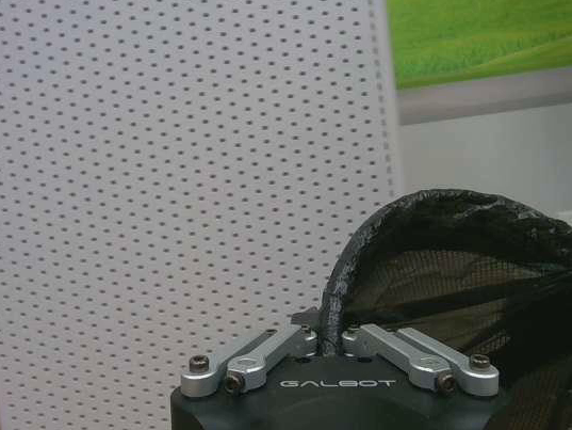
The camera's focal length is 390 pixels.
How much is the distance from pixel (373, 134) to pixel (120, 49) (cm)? 27.8
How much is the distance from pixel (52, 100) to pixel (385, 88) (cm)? 34.8
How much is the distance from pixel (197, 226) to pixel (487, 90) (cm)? 71.3
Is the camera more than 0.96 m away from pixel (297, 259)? No.
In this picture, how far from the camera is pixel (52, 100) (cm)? 40.8
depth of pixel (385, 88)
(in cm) 40.2
